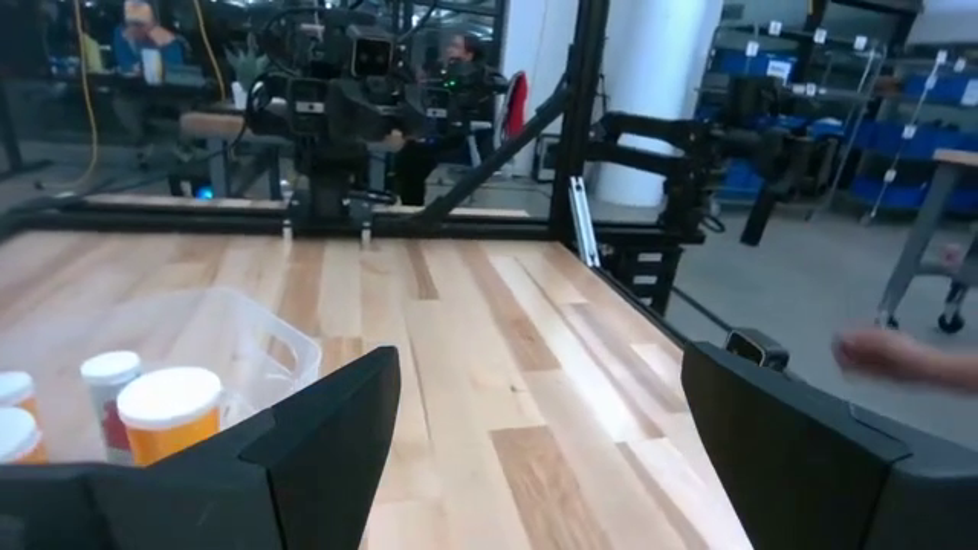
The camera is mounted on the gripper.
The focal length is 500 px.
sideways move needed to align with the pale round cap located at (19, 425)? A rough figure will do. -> left by 22 cm
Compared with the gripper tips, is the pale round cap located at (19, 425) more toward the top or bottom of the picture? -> bottom
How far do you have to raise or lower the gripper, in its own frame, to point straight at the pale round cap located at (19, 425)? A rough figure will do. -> down by 8 cm
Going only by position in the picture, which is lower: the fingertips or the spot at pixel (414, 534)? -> the spot at pixel (414, 534)
